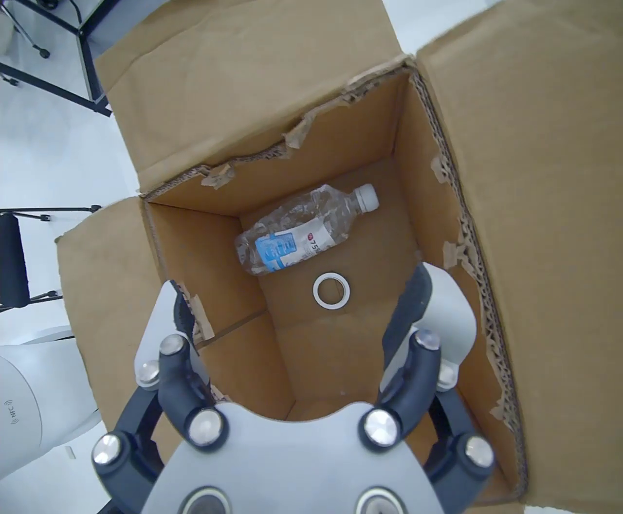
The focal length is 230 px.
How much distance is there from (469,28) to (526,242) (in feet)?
0.369

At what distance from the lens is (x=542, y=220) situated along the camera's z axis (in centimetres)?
9.9

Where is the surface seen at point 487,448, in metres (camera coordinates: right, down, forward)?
(0.053, 0.054, 0.060)

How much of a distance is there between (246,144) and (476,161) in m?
0.150

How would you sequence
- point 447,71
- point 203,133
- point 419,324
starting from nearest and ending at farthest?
point 419,324 → point 447,71 → point 203,133

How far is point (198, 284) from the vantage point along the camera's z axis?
240 mm

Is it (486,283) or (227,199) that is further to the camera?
(227,199)

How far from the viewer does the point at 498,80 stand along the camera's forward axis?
0.101 m

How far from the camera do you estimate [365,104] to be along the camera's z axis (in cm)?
15.2

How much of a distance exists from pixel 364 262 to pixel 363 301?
0.052 meters

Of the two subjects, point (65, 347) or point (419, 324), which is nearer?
point (419, 324)

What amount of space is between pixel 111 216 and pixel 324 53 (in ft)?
0.738

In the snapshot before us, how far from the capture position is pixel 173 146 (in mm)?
189

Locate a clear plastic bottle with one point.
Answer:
(302,234)

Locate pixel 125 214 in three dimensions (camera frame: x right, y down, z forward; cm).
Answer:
(-15.9, -3.9, 20.9)

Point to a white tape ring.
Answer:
(332, 290)

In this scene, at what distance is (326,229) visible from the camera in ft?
0.866

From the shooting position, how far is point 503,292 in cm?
11.2

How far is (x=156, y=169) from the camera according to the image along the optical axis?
198mm
